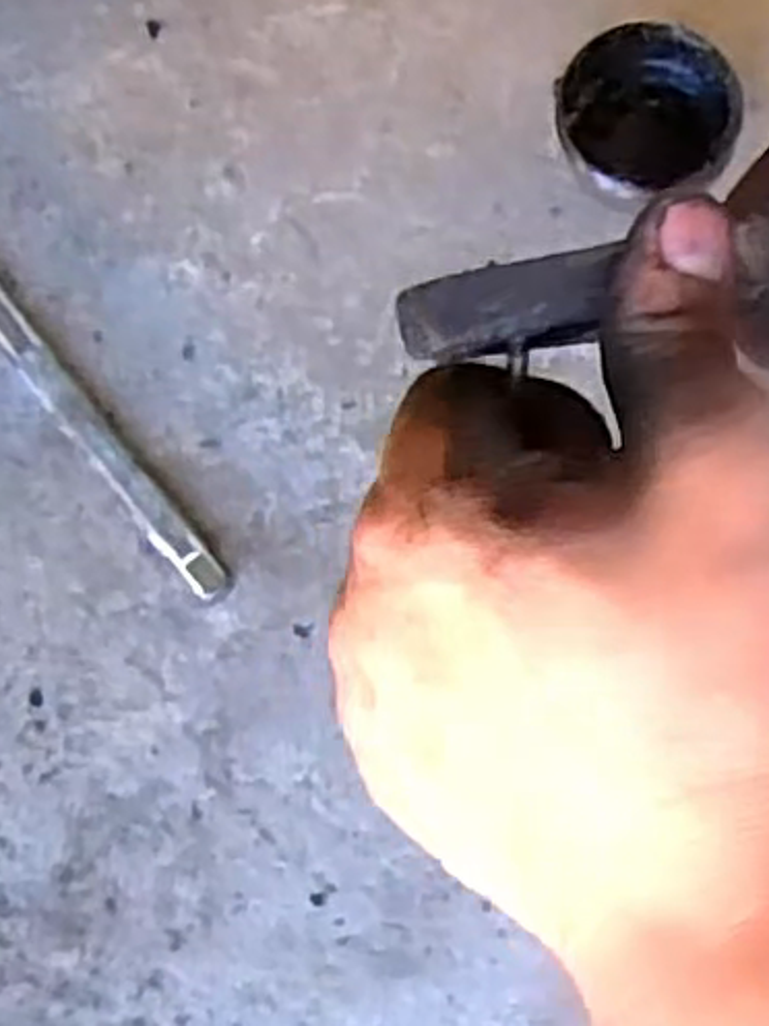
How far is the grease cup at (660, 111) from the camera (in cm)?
50.0
